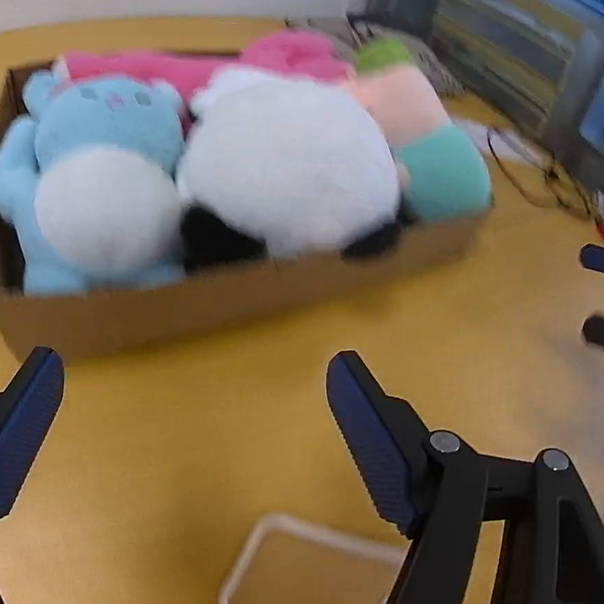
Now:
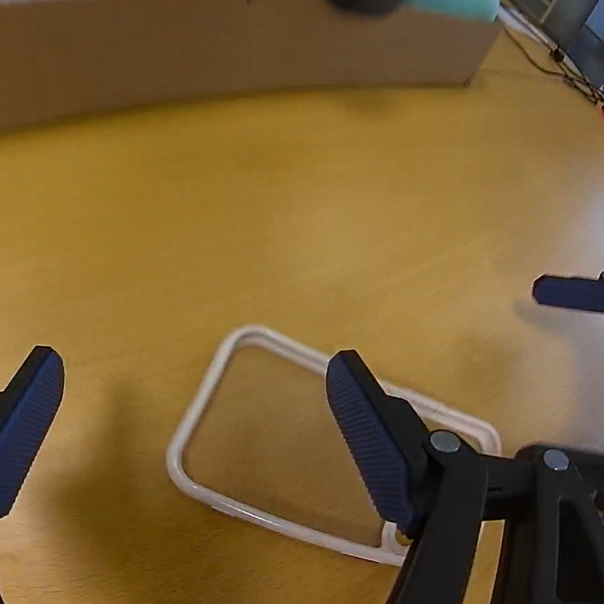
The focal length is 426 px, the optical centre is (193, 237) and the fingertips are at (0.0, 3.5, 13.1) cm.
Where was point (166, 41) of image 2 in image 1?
[209, 301]
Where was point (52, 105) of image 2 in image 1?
[114, 344]
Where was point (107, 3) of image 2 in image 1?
[162, 291]
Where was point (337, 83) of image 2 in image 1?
[348, 288]
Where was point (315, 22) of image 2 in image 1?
[330, 267]
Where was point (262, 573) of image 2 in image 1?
out of view
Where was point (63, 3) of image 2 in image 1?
[125, 293]
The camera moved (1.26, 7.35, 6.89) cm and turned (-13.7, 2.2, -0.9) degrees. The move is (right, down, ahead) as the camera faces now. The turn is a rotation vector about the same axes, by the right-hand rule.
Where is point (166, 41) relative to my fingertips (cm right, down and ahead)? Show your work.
In image 1: (209, 301)
Lens distortion: too large to triangulate
Estimated depth ≈ 19.1 cm
Right of the camera ≈ -1.3 cm
Down from the camera ≈ -9.6 cm
From the fingertips = (right, down, depth) - fingertips = (-1.3, -9.6, 19.1) - (0.0, 3.5, 13.1) = (-1.3, -13.1, 6.0) cm
Would the fingertips close on that exact spot? no
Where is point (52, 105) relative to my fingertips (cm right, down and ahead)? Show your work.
In image 1: (114, 344)
Lens distortion: too large to triangulate
Estimated depth ≈ 20.6 cm
Right of the camera ≈ -7.4 cm
Down from the camera ≈ -6.9 cm
From the fingertips = (right, down, depth) - fingertips = (-7.4, -6.9, 20.6) - (0.0, 3.5, 13.1) = (-7.4, -10.4, 7.5) cm
Would the fingertips close on that exact spot? no
